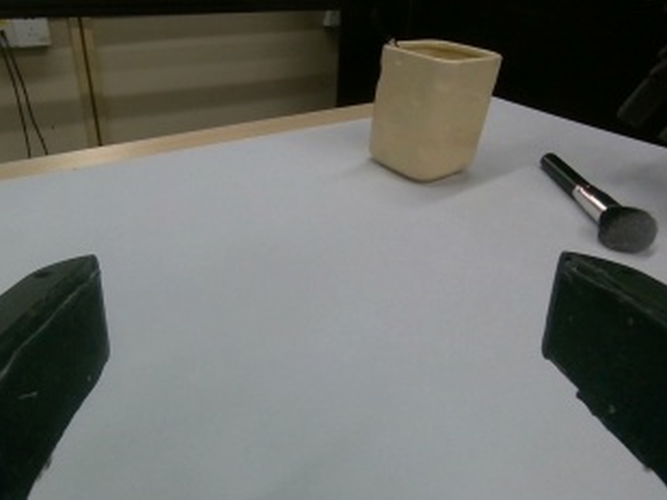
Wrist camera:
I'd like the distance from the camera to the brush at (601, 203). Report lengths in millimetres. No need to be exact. 375 mm.
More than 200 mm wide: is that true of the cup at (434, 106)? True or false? False.
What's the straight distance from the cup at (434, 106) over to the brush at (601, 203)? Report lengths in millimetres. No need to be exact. 154 mm.
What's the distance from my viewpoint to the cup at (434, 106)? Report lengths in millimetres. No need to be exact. 386 mm.
